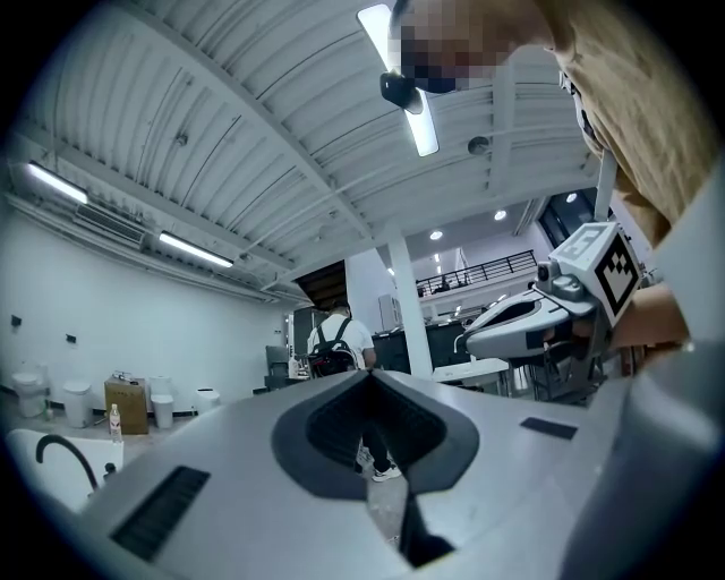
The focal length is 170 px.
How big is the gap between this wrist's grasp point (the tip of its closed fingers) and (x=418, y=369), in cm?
199.1

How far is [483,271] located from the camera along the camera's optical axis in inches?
265.99

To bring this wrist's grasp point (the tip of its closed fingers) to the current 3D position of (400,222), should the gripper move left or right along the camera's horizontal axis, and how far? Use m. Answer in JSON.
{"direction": "right", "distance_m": 0.486}

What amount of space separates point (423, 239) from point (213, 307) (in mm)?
6853

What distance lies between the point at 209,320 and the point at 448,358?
4130 mm

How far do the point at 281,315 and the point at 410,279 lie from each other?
373.2 centimetres

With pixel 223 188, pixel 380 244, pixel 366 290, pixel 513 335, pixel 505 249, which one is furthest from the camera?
pixel 505 249

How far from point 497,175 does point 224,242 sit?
3743 mm

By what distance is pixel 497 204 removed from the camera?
1.856 metres

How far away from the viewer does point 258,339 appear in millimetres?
3561

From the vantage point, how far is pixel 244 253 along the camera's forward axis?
213.5cm

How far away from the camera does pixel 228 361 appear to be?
276.2cm

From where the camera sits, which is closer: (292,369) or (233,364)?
(292,369)

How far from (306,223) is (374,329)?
6.916 feet

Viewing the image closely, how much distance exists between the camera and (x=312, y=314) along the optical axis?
9.630ft

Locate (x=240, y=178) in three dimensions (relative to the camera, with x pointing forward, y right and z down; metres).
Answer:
(1.402, -1.333, -1.184)

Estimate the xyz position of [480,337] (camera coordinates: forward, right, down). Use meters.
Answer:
(0.152, 0.118, 0.049)

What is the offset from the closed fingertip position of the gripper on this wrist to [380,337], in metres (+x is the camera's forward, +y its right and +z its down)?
(2.202, 0.194, 0.615)

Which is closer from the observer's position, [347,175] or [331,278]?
[347,175]

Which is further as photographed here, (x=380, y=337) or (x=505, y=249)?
(x=505, y=249)

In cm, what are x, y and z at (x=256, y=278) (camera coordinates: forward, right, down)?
(341.1, -240.5, -23.8)

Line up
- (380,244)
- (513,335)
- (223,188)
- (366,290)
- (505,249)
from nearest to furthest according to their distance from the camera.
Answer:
(513,335), (223,188), (380,244), (366,290), (505,249)

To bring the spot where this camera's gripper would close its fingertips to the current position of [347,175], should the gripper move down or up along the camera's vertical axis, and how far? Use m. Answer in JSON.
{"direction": "up", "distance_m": 1.290}

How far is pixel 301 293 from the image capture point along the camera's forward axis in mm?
4222

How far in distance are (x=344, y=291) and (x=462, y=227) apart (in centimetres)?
536.9

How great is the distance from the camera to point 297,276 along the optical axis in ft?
10.388

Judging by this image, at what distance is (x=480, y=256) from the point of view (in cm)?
690.0
